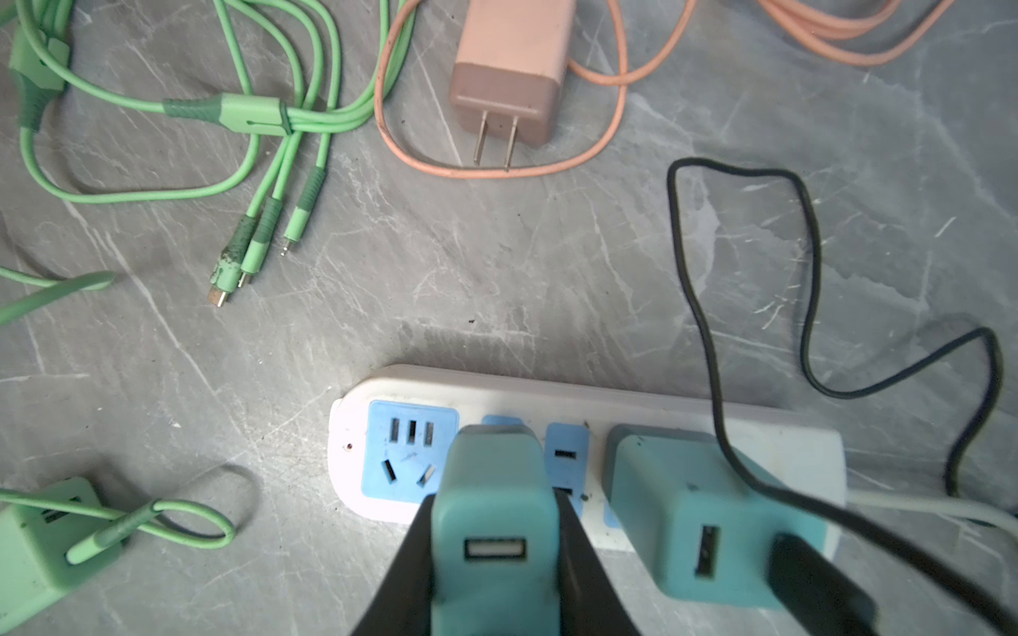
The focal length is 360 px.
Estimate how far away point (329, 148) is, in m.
0.161
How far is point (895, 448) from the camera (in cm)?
15.9
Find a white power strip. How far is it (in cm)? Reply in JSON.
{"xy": [800, 451], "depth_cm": 13.0}
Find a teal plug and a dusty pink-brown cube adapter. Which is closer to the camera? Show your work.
Teal plug: pixel (496, 509), depth: about 7.1 cm
Dusty pink-brown cube adapter: pixel (514, 43), depth: about 12.9 cm
Compare the depths: 7.1 < 12.9
Answer: teal plug
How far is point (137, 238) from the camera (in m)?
0.162
